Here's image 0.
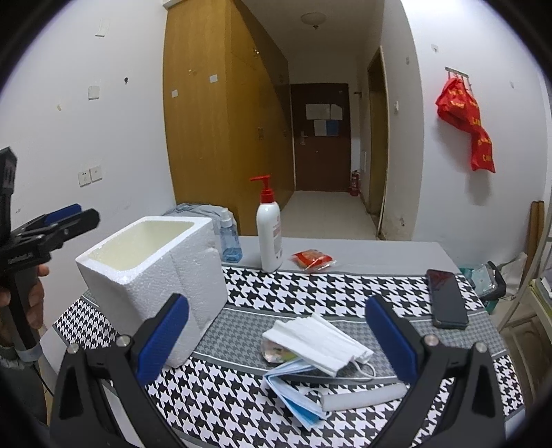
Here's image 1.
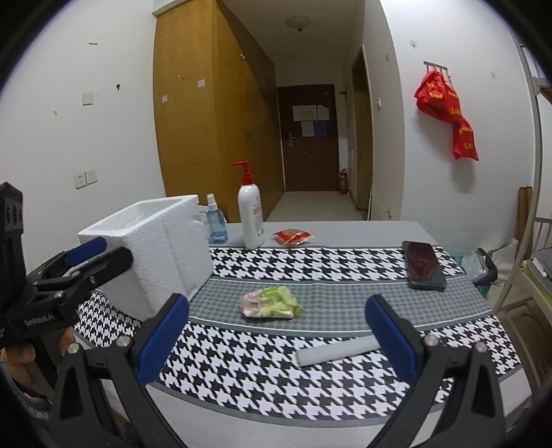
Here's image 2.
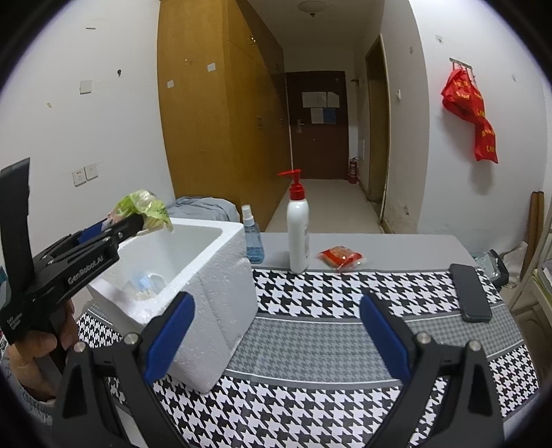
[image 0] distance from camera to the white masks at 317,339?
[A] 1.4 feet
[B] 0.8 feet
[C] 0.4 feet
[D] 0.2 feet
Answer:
[B] 0.8 feet
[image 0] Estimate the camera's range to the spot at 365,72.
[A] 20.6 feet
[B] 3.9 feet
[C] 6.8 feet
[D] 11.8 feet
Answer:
[C] 6.8 feet
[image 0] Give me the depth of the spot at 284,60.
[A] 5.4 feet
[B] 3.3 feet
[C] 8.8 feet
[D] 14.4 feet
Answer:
[C] 8.8 feet
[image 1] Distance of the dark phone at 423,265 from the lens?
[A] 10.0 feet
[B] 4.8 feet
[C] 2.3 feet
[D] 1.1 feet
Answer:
[D] 1.1 feet
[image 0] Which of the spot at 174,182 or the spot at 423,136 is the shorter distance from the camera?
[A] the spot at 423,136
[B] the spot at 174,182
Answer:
[A] the spot at 423,136
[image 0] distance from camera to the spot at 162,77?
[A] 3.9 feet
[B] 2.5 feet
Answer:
[A] 3.9 feet
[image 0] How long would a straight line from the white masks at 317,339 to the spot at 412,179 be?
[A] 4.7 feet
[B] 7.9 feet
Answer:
[A] 4.7 feet
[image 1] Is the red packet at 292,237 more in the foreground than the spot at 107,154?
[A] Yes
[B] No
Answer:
[A] Yes
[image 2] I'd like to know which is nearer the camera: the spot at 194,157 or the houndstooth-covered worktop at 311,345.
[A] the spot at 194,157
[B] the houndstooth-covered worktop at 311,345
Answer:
[B] the houndstooth-covered worktop at 311,345
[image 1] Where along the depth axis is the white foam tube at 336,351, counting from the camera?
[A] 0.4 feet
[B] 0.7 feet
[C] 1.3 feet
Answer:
[B] 0.7 feet
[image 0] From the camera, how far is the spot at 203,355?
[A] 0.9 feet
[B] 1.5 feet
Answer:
[A] 0.9 feet
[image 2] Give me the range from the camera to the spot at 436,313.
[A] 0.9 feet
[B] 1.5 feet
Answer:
[A] 0.9 feet
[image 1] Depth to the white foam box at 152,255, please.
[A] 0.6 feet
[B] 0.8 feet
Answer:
[B] 0.8 feet
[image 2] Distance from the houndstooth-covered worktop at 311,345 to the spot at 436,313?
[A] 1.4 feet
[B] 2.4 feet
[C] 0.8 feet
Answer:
[C] 0.8 feet
